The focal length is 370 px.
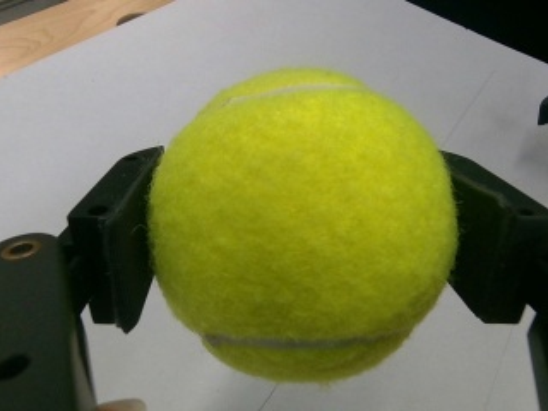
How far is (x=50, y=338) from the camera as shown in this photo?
5.3 centimetres

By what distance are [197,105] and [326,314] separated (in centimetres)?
25.7

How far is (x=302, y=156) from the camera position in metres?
0.069

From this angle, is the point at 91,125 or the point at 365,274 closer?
the point at 365,274

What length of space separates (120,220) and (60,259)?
0.013m

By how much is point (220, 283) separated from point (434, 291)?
0.145 feet

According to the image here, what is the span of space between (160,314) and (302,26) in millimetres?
323

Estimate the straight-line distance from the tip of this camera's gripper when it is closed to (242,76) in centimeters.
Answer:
24.4

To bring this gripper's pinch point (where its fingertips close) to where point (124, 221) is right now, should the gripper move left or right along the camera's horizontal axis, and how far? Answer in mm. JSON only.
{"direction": "left", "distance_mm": 35}

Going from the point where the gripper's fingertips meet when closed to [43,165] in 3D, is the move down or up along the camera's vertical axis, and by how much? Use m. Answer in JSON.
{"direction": "up", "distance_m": 0.022}

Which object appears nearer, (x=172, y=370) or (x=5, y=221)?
(x=172, y=370)

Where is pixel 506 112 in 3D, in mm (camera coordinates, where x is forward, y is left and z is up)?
(348, -216, 87)

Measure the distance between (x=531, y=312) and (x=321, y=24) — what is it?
32.4cm

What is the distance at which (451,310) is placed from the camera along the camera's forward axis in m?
0.223

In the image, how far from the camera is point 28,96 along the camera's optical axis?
278mm

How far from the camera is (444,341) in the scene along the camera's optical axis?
21.1 cm

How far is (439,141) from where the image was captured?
31.1 centimetres

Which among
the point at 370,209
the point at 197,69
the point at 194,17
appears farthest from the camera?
the point at 194,17

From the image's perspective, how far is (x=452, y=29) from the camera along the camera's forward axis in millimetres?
427

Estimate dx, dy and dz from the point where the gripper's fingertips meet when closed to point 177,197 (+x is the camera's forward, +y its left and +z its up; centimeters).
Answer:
(-3.2, 2.3, -0.3)

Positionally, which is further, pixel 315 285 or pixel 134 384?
pixel 134 384

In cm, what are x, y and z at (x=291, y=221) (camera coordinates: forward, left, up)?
(6.8, -0.3, -0.3)

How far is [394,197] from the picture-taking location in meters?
0.071

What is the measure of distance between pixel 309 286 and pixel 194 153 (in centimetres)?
3.5

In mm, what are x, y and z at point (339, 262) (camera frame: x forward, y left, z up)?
(68, -12, -11)

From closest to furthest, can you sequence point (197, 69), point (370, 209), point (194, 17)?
point (370, 209)
point (197, 69)
point (194, 17)

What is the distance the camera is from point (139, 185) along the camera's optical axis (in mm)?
88
